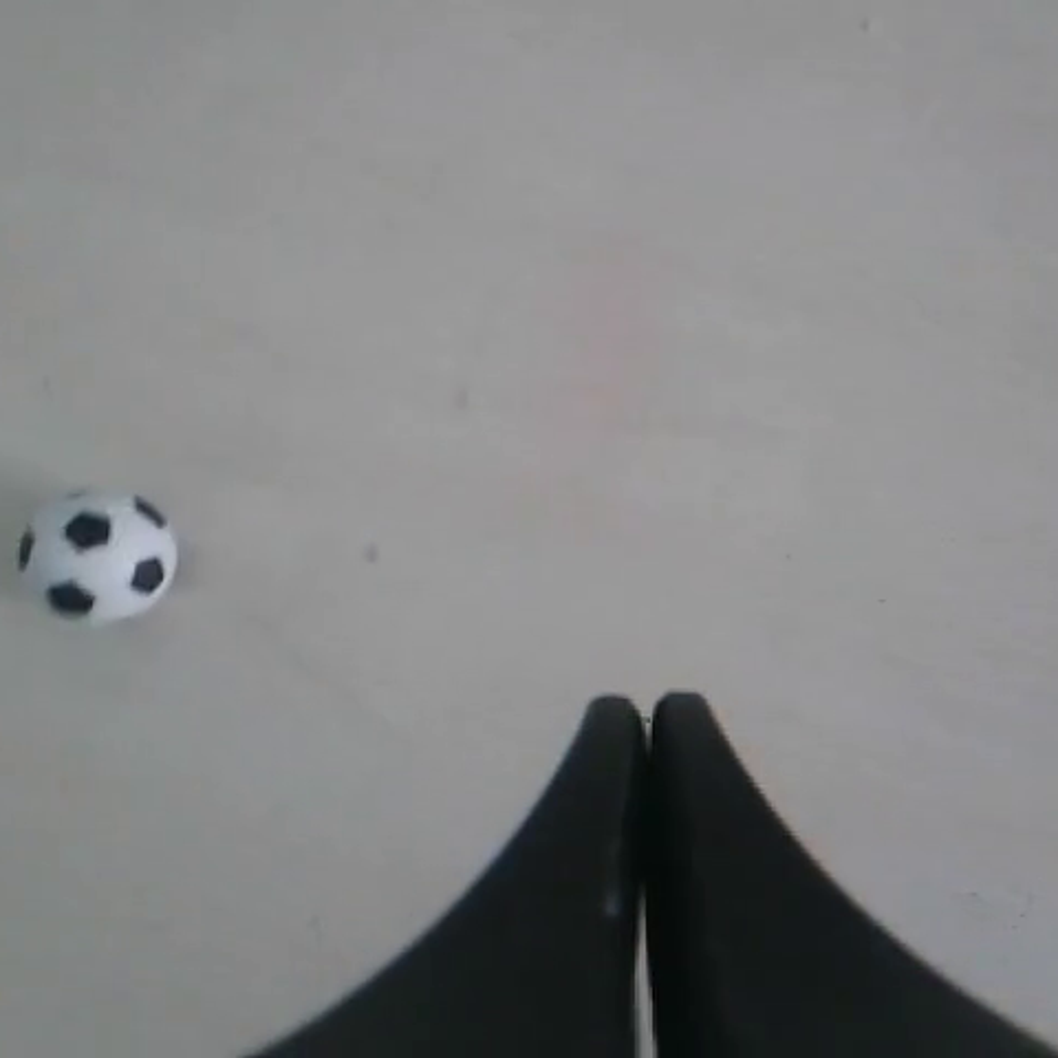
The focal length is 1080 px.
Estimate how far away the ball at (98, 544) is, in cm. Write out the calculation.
True size ~ 3.2 cm
Edges: (98, 494), (98, 624)
Size in pixels = 624 - 494 = 130 px
Depth = focal length * true size / size in pixels = 1080 * 3.2 / 130 = 26.6 cm
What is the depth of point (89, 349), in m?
0.319
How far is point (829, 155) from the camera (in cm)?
34.4
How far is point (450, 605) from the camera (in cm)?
29.4
